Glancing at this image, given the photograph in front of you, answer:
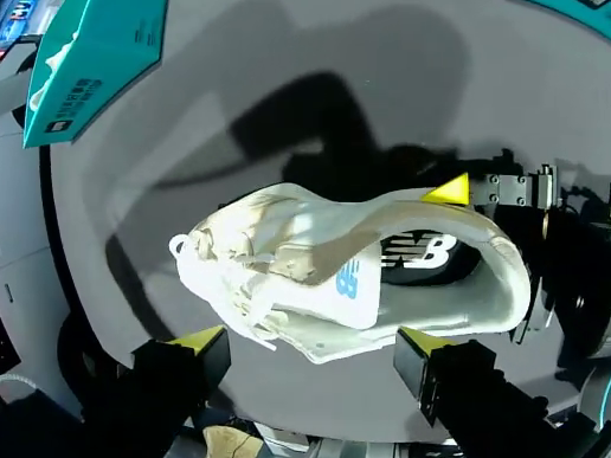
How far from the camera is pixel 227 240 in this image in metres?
0.183

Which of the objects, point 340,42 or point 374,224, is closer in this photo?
point 374,224

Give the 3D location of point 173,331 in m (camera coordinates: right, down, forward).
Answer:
(-0.225, 0.168, 0.353)

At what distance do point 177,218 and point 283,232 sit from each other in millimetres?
193

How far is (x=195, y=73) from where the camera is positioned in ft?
0.748

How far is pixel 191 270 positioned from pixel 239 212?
69mm

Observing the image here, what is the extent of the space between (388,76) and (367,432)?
1.516ft

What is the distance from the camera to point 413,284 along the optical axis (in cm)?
17.5

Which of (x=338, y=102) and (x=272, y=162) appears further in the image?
(x=272, y=162)

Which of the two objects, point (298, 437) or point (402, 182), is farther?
point (298, 437)

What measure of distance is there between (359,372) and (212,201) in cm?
25.8

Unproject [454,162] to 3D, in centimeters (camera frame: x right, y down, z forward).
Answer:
(12.2, -5.7, 17.7)

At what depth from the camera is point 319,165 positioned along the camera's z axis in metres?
0.215

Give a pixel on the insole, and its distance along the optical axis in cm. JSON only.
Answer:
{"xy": [426, 255], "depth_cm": 16.3}

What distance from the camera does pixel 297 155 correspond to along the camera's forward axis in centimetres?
21.8

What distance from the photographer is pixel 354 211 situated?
0.146 meters

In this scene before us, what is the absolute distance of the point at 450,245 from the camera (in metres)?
0.154

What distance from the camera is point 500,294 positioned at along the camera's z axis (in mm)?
99
